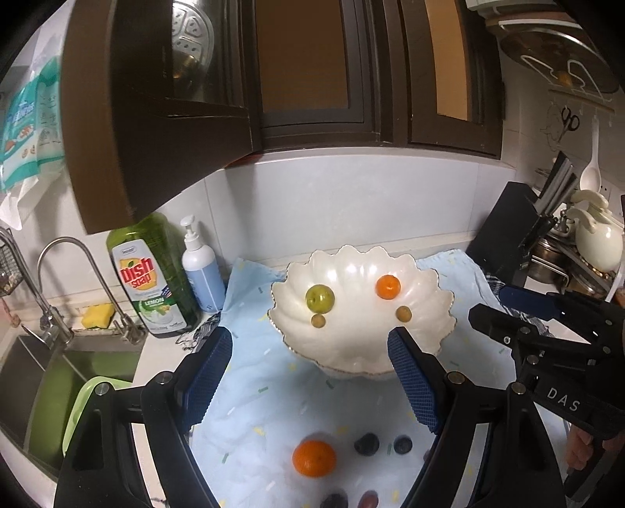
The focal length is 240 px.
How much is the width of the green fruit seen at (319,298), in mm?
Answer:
47 mm.
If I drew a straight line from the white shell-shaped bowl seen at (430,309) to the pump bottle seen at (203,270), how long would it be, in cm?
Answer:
37.1 cm.
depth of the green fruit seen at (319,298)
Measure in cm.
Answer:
37.9 cm.
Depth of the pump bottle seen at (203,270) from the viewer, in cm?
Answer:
36.2 cm.
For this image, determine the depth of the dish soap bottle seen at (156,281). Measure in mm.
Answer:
311 mm.
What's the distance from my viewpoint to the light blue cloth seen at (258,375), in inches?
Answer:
12.0 in.
